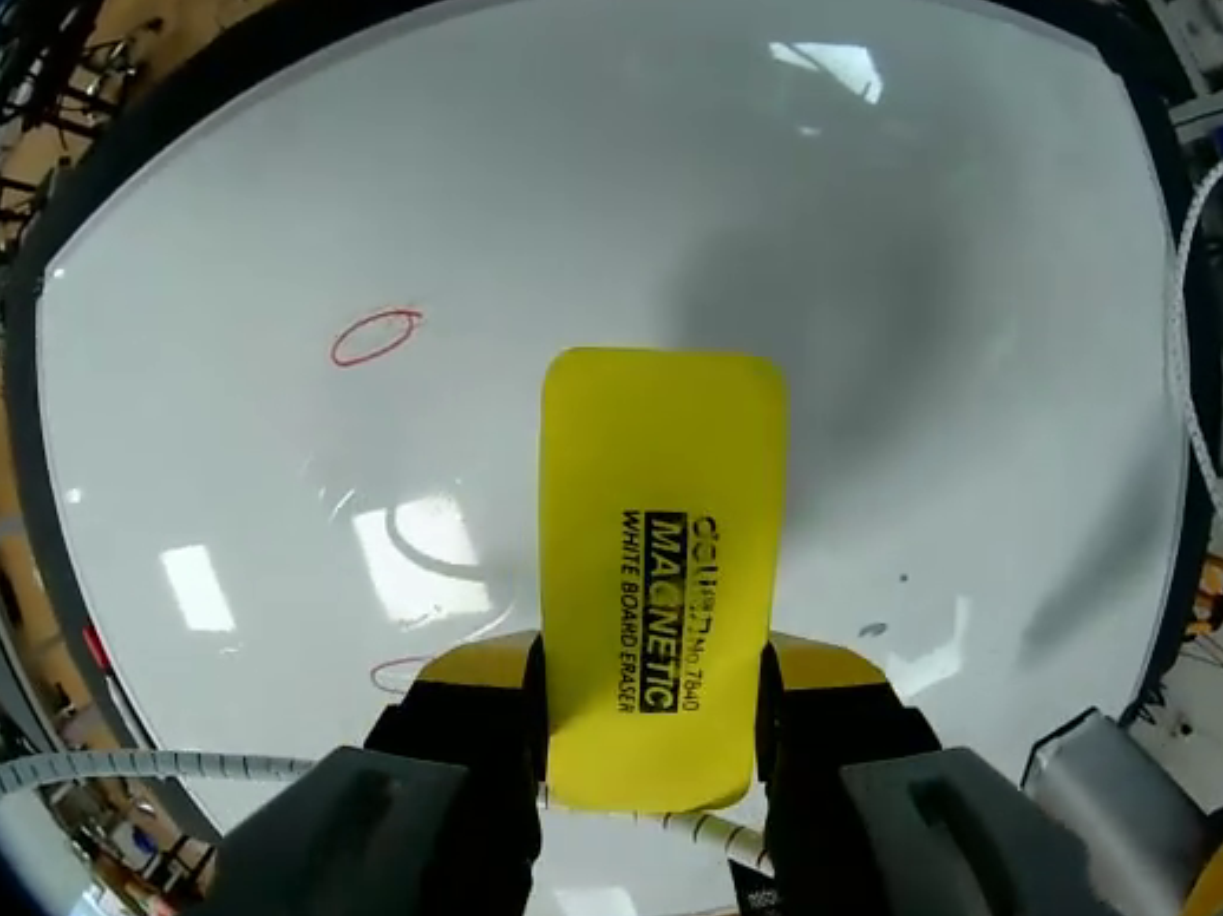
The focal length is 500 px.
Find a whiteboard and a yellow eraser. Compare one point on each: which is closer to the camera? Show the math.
Whiteboard: at (872, 182), depth ~ 18.0 cm
Yellow eraser: at (664, 442), depth ~ 8.7 cm
Comparison: 8.7 < 18.0
Closer to the camera: yellow eraser
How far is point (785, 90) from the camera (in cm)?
17.3
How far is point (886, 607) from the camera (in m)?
0.203
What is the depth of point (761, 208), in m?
0.180
